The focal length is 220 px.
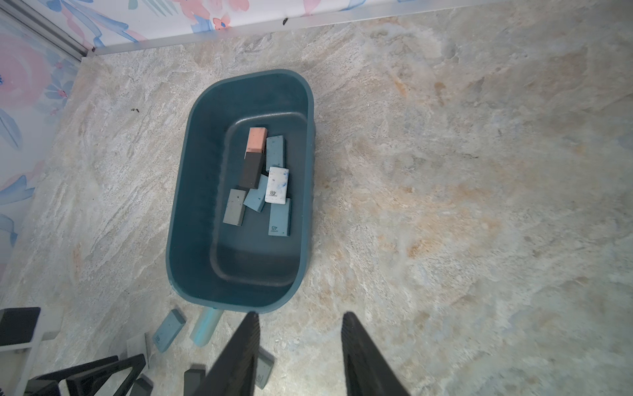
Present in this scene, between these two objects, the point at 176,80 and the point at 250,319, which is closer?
the point at 250,319

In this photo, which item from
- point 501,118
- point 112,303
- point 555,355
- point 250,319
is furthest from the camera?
point 112,303

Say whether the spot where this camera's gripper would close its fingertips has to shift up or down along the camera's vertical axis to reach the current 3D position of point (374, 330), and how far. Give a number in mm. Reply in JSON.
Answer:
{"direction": "down", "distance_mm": 78}

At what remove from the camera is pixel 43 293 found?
0.390 metres

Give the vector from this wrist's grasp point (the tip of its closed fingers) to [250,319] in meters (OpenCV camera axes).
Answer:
(-0.021, -0.006, -0.008)

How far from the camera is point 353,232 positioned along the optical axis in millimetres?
259

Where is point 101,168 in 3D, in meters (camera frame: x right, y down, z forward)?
(-0.373, -0.052, 0.414)

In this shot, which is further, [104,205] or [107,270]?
[104,205]

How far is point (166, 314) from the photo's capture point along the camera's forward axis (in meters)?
0.309

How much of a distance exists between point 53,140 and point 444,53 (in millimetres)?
746

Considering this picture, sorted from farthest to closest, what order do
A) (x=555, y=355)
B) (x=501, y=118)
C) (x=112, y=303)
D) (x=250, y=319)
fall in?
(x=112, y=303) → (x=501, y=118) → (x=555, y=355) → (x=250, y=319)

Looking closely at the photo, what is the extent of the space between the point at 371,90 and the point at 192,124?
234 millimetres

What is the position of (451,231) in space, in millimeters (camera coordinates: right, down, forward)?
(156, 33, 231)

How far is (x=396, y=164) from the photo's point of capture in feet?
0.855

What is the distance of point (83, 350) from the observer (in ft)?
1.106

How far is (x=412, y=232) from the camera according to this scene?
0.241 metres

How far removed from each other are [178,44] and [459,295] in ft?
1.920

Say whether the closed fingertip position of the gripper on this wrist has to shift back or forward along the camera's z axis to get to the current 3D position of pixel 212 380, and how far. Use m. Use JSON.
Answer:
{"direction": "back", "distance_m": 0.034}

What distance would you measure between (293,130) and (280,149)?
3.3 cm

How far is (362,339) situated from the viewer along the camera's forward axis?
75mm

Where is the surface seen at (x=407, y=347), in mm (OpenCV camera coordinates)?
(105, 139, 221)

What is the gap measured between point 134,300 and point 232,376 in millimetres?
365

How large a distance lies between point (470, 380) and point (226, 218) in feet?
0.992

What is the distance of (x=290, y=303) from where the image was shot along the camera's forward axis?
26.3cm

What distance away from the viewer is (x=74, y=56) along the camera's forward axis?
0.534 meters

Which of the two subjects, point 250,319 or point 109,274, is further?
point 109,274

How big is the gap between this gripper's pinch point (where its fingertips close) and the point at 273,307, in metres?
0.117
